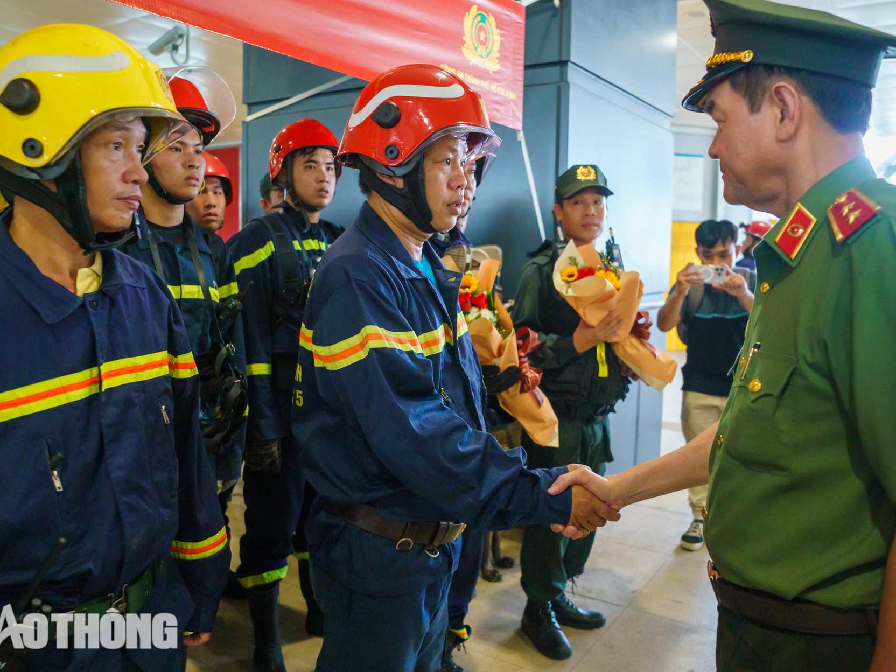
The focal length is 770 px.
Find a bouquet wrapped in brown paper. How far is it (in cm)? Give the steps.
Location: (506, 354)
Edge pixels: (470, 274), (552, 447)
Apparent size = sqrt((552 - 470)^2 + (447 - 274)^2) = 191 px
Physical size ≈ 53.7 cm
Distance from the camera = focal length * physical size / apparent size = 770 * 53.7 / 191 = 216.5 cm
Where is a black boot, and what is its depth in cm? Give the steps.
Location: (310, 602)
Edge pixels: (301, 560), (318, 636)
Apparent size = sqrt((318 - 301)^2 + (636 - 560)^2) = 78 px
Physical size ≈ 23.2 cm
Distance from the camera = focal length * physical size / apparent size = 770 * 23.2 / 78 = 229.0 cm
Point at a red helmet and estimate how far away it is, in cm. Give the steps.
Location: (414, 117)
Edge pixels: (345, 132), (485, 104)
Apparent size = sqrt((485 - 345)^2 + (132 - 104)^2) = 143 px
Physical size ≈ 28.1 cm
Distance from the camera = focal length * physical size / apparent size = 770 * 28.1 / 143 = 151.3 cm
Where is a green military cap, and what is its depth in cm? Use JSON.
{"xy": [789, 41], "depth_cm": 110.4}
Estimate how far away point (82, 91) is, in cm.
115.9
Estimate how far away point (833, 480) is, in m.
1.015
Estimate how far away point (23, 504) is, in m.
1.103
